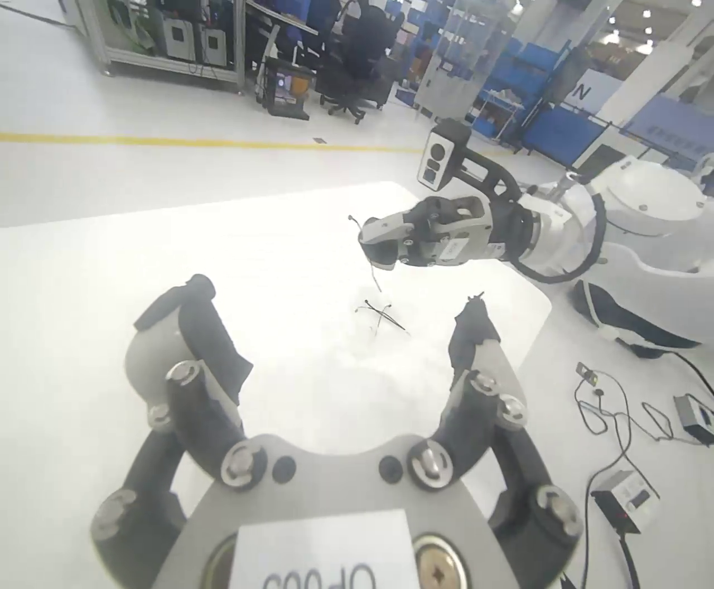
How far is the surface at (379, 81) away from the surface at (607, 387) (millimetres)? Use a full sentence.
In the real scene, the surface at (379, 81) and the surface at (607, 387) are separated by 4390 mm, point to point.

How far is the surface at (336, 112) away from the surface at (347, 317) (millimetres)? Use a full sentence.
In the real scene, the surface at (336, 112) and the surface at (347, 317) are separated by 3961 mm, point to point.

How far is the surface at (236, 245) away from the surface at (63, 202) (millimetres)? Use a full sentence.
In the real scene, the surface at (236, 245) and the surface at (63, 202) are separated by 1421 mm, point to point.

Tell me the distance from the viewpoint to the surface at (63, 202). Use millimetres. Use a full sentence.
The surface at (63, 202) is at a depth of 1194 mm.

